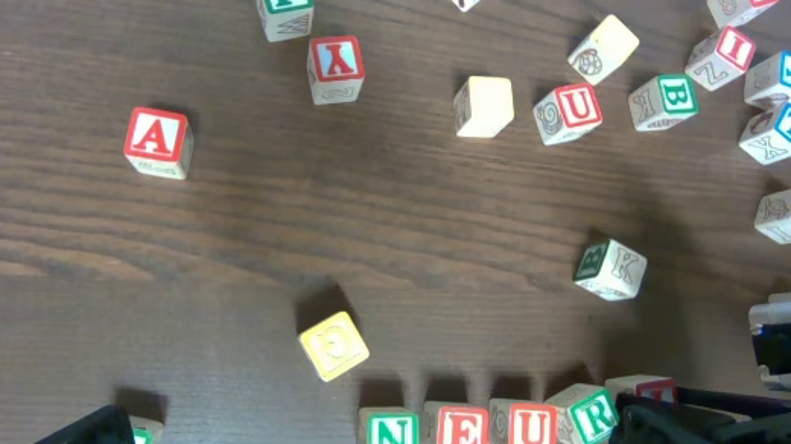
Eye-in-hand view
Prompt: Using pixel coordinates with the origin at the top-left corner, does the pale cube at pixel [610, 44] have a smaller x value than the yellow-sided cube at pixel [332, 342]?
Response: no

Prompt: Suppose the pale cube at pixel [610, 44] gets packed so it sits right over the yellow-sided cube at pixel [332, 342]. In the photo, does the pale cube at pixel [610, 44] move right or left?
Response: left

